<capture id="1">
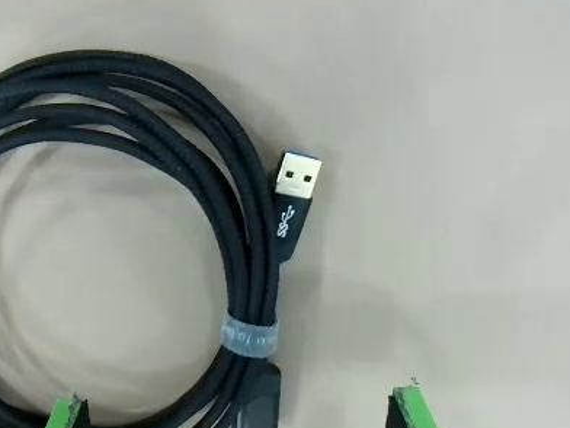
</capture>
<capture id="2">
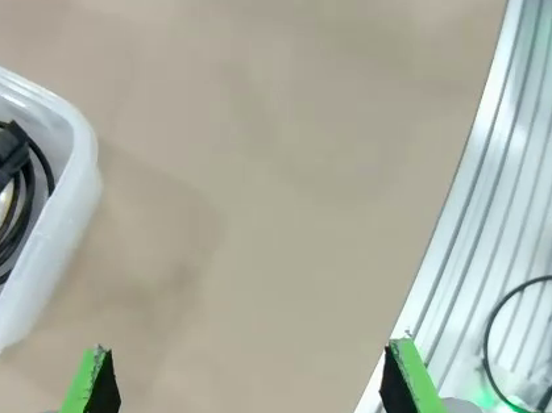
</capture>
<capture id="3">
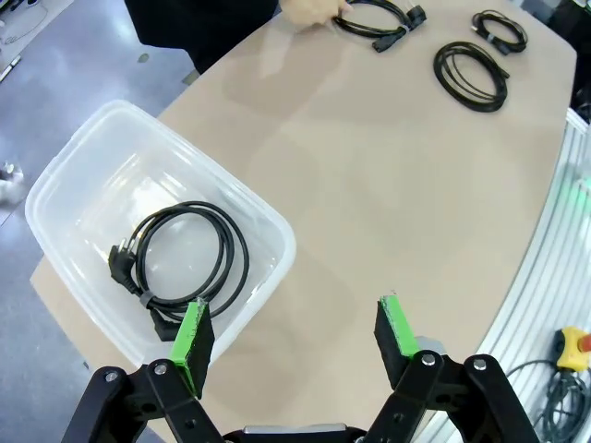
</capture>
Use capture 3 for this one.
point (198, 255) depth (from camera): 429 mm
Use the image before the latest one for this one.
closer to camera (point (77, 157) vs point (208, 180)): point (77, 157)
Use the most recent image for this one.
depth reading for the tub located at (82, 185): 418 mm
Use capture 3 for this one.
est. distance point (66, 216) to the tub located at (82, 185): 53 mm
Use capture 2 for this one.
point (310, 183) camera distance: 417 mm
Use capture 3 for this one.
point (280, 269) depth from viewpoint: 319 mm
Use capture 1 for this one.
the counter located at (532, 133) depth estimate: 159 mm
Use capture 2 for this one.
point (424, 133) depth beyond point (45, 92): 138 mm
